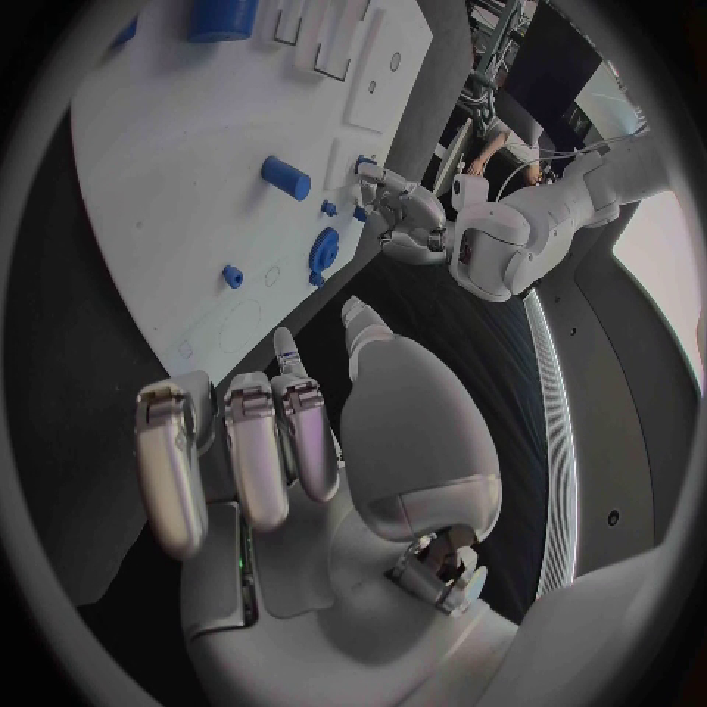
Query: Identify the one closer to the camera: the point at <318, 202> or the point at <494, 352>.
Result: The point at <318, 202>
Query: Tell me the distance from the viewpoint to the point at <206, 352>. In m, please.
Result: 0.180 m
Query: Camera distance of the point at <307, 190>? In m, please.
Result: 0.118 m
Query: How far away does the point at <171, 348> sit from the point where this was shot? In m, please.
Result: 0.132 m
Query: How far would I have to move to get from the point at <448, 167> to the point at <413, 315> in a straight line? In m, please.
Result: 1.118 m
Query: Guess how far the point at <448, 167> is from the lens. In m, please.
Result: 1.180 m
Query: Estimate the true distance between the point at <307, 190> and the point at <318, 202>. In m, please.
Result: 0.111 m
Query: For this image, determine the depth of the point at <413, 315>. In m, please.
Result: 1.047 m
